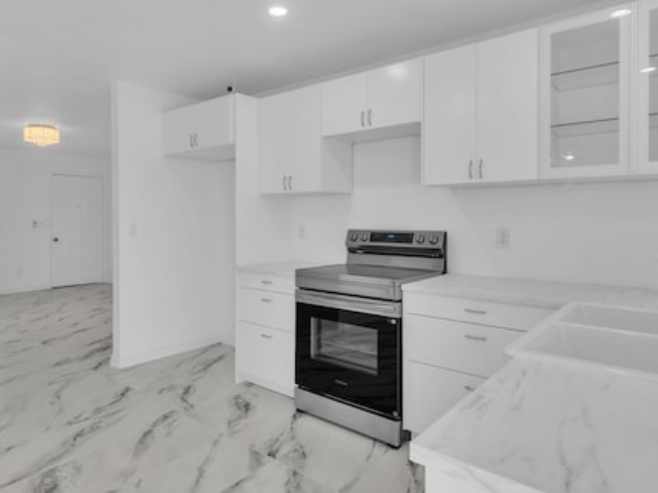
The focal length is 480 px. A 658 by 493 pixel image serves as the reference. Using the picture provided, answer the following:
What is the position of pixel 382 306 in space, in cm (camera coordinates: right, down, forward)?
(28, 32, 264)

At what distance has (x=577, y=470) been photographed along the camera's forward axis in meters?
0.73

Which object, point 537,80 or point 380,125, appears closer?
point 537,80

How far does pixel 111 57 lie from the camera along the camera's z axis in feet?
10.4

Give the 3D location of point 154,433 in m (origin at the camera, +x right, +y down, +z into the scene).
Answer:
(-0.99, 1.05, 2.72)

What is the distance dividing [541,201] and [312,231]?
5.48 ft

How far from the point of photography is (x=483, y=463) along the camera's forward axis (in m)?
0.74

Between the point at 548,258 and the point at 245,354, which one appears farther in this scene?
the point at 245,354

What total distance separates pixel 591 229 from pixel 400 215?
1.12 m

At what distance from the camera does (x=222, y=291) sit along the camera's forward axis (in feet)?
14.7

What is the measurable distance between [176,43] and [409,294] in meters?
2.12

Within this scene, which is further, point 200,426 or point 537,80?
point 200,426

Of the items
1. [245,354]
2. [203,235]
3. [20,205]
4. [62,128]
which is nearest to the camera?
[245,354]

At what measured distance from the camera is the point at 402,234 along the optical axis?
3.16 metres

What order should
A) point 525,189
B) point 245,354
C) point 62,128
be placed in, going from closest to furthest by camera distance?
point 525,189, point 245,354, point 62,128

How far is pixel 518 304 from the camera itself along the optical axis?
2281 millimetres

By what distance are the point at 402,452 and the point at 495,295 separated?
3.19 feet

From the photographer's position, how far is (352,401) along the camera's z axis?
278 centimetres

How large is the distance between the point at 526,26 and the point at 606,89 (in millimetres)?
772

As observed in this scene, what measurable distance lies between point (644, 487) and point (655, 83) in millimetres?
2000

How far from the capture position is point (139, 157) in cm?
380

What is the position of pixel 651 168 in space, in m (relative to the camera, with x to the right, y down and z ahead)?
(1.39, -0.35, 2.12)

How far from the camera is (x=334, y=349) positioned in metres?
2.91
